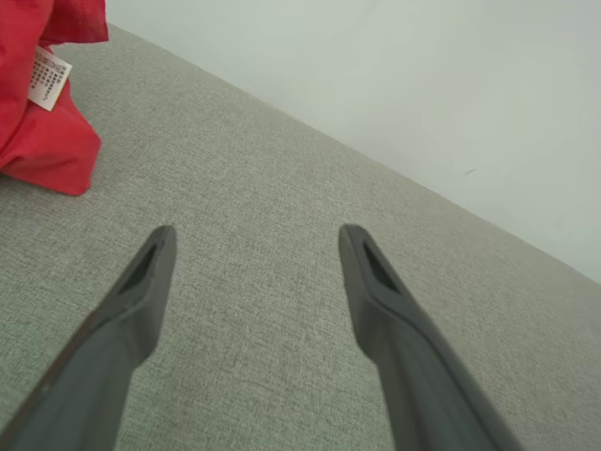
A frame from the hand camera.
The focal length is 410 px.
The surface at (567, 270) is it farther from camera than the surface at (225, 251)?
yep
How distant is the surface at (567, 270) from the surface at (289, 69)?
approximately 44.4cm
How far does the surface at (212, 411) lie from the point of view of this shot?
approximately 17.2cm
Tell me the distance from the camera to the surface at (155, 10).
approximately 54.7cm
